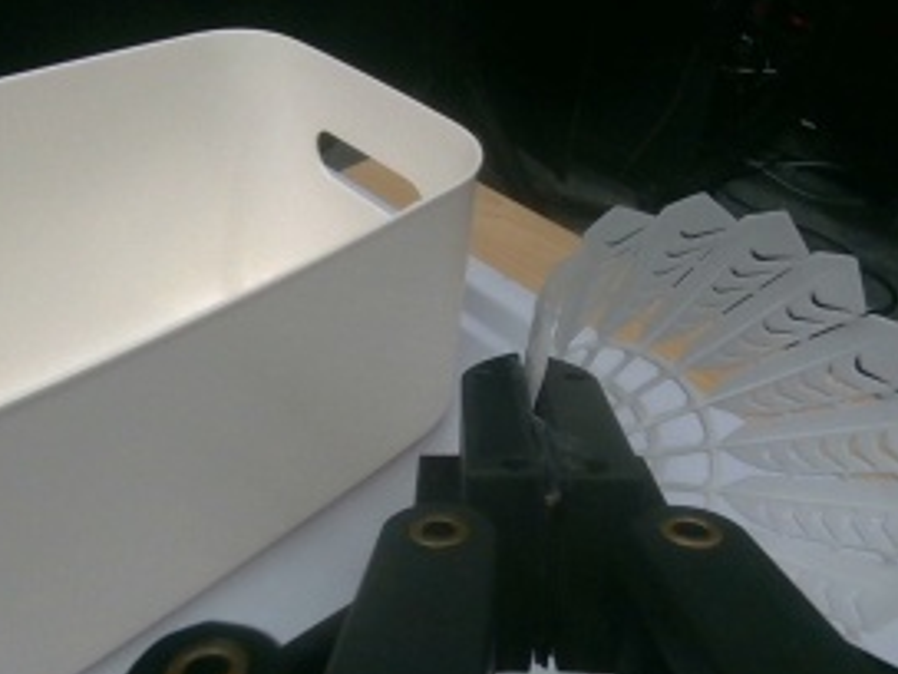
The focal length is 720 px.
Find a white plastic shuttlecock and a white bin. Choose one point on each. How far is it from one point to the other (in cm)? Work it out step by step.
White plastic shuttlecock: pixel (718, 325), depth: about 14.8 cm
White bin: pixel (103, 325), depth: about 37.9 cm
Offset across the image: about 23.9 cm
Depth offset = 37.9 - 14.8 = 23.1 cm
Total distance = sqrt(offset across the image^2 + depth offset^2) = sqrt(23.9^2 + 23.1^2) = 33.2 cm
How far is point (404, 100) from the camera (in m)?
0.30
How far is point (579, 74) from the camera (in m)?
1.42
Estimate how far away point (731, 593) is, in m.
0.06
